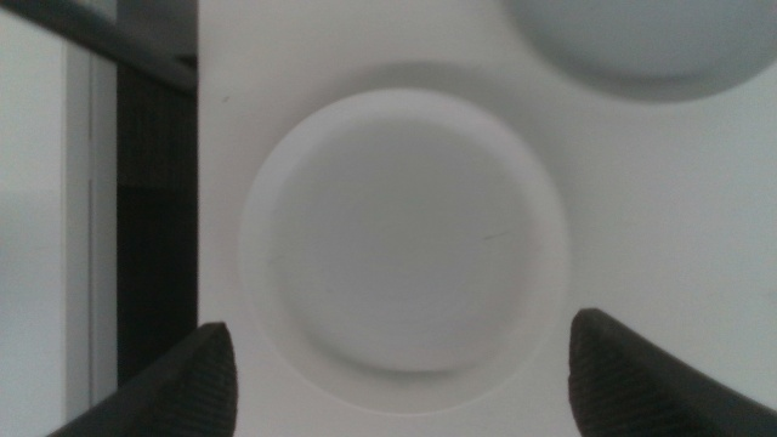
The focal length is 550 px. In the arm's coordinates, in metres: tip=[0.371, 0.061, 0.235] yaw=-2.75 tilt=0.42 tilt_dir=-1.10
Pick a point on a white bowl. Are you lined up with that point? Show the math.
White bowl: pixel (407, 231)
Spot straight below the gripper: (412, 289)
Offset right in the picture ≈ -0.002 m
Offset up in the picture ≈ 0.035 m
Picture right, in the arm's axes = (cos(yaw), sin(yaw)) = (cos(-2.75), sin(-2.75)) = (-0.924, -0.382)
Picture up, in the arm's axes = (-sin(yaw), cos(yaw)) = (0.382, -0.924)
Move = offset right * picture right + offset up * picture up = -0.002 * (-0.924, -0.382) + 0.035 * (0.382, -0.924) = (0.015, -0.032) m
Target = tip + move = (0.371, 0.061) + (0.015, -0.032) = (0.386, 0.029) m
Distance to move = sqrt(0.015^2 + (-0.032)^2) = 0.035 m
Lined up (within 0.02 m)? 0.035 >= 0.02, so no
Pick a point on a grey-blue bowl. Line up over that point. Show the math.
Grey-blue bowl: pixel (642, 44)
Spot straight below the gripper: (412, 289)
Offset right in the picture ≈ 0.140 m
Offset up in the picture ≈ 0.139 m
Picture right, in the arm's axes = (cos(yaw), sin(yaw)) = (cos(-2.75), sin(-2.75)) = (-0.924, -0.382)
Picture up, in the arm's axes = (-sin(yaw), cos(yaw)) = (0.382, -0.924)
Move = offset right * picture right + offset up * picture up = 0.140 * (-0.924, -0.382) + 0.139 * (0.382, -0.924) = (-0.076, -0.182) m
Target = tip + move = (0.371, 0.061) + (-0.076, -0.182) = (0.295, -0.121) m
Distance to move = sqrt((-0.076)^2 + (-0.182)^2) = 0.197 m
Lined up already (within 0.02 m)? 0.197 >= 0.02, so no
